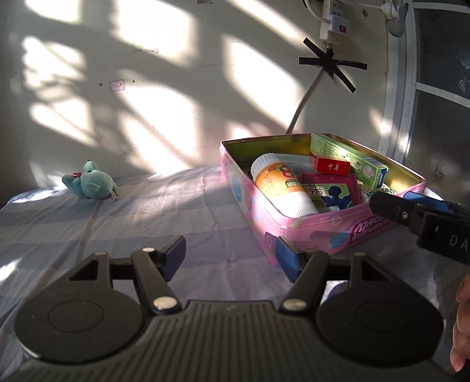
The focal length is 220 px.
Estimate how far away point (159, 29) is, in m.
0.353
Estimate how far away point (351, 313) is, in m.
0.051
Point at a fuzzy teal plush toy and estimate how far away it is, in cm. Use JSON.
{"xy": [91, 185], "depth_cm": 34.5}
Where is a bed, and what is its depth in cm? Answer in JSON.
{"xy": [147, 212], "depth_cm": 35.2}
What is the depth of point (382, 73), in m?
0.488
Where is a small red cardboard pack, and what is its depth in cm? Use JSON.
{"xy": [332, 167], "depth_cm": 31.8}
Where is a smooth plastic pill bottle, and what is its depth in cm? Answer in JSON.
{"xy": [279, 185], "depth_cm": 23.8}
